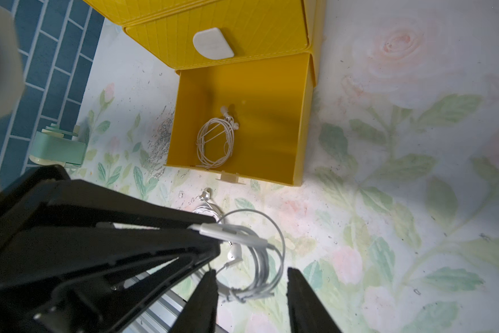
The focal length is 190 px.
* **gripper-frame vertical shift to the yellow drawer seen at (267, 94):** Up: 5.1 centimeters
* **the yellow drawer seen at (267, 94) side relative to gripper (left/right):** Right
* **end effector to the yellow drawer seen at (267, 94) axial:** 24.2 centimeters
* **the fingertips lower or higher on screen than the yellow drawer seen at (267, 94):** Lower
